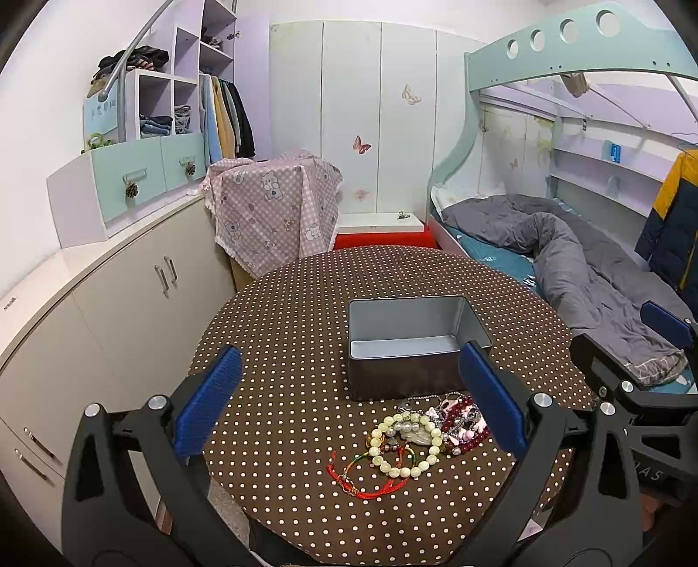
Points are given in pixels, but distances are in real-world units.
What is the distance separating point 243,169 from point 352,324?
1.064 meters

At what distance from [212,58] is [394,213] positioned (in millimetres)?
1643

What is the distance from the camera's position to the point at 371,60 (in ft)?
4.561

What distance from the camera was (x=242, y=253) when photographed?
122.4 centimetres

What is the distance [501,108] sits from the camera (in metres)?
1.512

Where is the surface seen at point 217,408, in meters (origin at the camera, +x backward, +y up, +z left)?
(-0.078, -0.050, 0.047)

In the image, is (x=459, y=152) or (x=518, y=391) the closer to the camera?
(x=518, y=391)

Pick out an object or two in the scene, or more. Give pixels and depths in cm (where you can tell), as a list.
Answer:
- round bench (284, 332): 35.5 cm
- grey metal tin (410, 345): 32.7 cm
- pale green bead bracelet (404, 445)
- dark red bead bracelet (465, 430)
- thin red cord bracelet (367, 480)

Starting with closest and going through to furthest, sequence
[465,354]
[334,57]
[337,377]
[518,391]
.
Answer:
[518,391] < [465,354] < [337,377] < [334,57]

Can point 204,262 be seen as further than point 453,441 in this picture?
Yes

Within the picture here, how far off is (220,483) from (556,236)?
127.2 centimetres

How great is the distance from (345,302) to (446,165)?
1.681 meters

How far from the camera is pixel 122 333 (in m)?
0.531

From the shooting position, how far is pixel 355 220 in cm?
176.7

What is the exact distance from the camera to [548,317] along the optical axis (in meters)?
0.353

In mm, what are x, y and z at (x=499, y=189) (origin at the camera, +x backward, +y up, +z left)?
(-1806, 628, -1162)

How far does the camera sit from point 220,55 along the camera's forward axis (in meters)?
1.083

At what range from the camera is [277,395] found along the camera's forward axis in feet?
0.857
